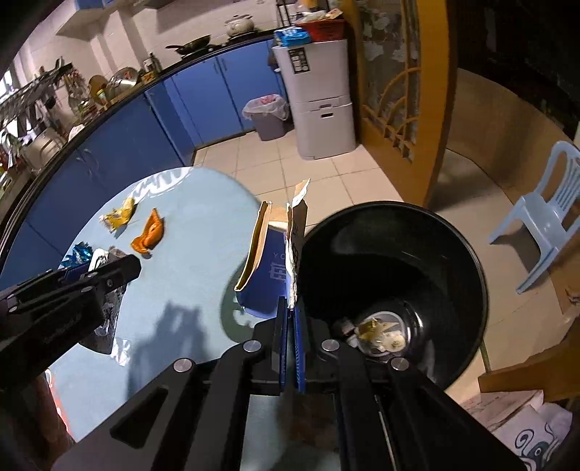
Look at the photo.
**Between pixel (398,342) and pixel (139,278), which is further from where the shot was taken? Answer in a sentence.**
Pixel (398,342) is the farther one.

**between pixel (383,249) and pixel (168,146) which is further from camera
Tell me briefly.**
Farther: pixel (168,146)

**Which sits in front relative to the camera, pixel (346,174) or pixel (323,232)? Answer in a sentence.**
That would be pixel (323,232).

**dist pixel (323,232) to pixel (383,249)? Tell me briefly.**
Just about 9.5 cm.

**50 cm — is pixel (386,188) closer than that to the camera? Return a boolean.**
False

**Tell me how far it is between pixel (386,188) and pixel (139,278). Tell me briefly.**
Roughly 109.1 cm.

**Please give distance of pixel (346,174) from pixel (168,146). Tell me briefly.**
Close to 117.9 cm.

